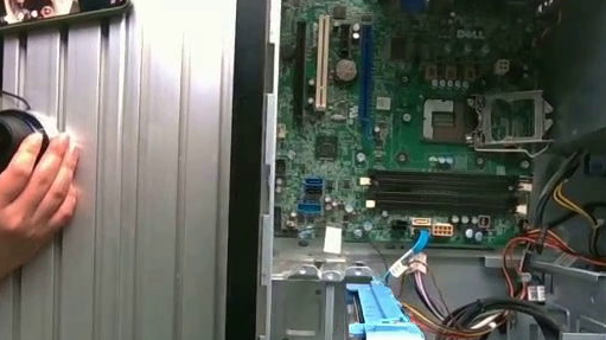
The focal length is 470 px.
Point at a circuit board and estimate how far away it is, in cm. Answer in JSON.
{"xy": [381, 162], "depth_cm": 44.4}
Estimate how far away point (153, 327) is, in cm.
45.8
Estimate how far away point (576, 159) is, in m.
0.436
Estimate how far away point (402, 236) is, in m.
0.444
